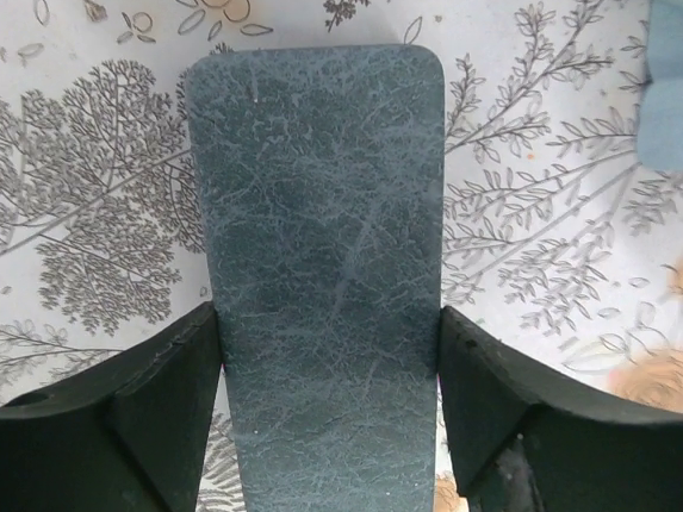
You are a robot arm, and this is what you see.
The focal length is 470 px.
[request] Which sits in front relative to the camera, the point at 103,178 or the point at 418,197?
[reply] the point at 418,197
[request] Tell me the distance from the viewpoint to the point at 136,333.
[reply] about 17.2cm
[request] Determine whether the point at 6,32 or the point at 458,367 is closer to the camera.
[reply] the point at 458,367
[request] What depth would a depth sensor at the camera report for the point at 296,347?
[reply] about 13.6cm
[request] What is the direct line distance between the point at 6,32 and the point at 458,367?
[reply] about 16.2cm
[request] Checking: how far is the point at 335,366 from my camera right now?
[reply] about 13.9cm
